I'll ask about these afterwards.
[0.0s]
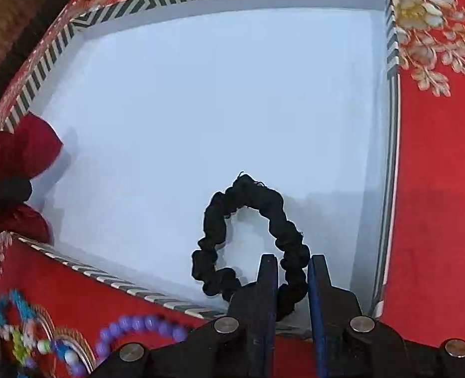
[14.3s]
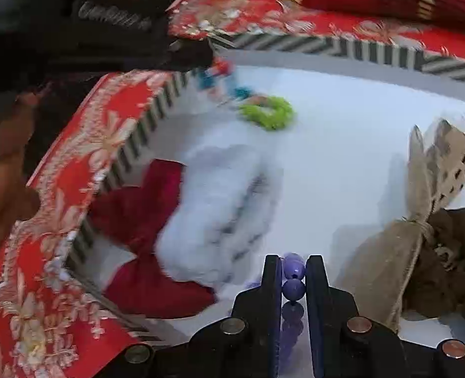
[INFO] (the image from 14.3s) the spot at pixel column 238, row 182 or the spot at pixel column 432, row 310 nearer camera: spot at pixel column 432, row 310
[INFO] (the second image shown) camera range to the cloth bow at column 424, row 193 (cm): 12.5
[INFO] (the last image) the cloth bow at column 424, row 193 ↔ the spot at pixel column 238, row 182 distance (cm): 9.2
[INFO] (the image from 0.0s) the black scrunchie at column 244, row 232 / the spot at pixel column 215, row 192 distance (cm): 2.5
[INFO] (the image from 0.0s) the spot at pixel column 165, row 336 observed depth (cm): 14.5
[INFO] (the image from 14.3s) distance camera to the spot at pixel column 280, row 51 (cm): 22.7
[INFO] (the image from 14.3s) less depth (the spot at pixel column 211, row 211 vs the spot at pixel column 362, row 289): spot at pixel column 362, row 289
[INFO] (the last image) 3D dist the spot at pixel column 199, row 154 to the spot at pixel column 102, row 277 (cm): 12.6
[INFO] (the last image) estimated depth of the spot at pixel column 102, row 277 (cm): 21.8
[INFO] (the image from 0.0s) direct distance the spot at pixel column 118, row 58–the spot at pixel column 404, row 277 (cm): 28.6
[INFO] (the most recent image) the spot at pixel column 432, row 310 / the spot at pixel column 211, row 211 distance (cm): 11.7
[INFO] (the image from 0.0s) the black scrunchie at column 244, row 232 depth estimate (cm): 15.5
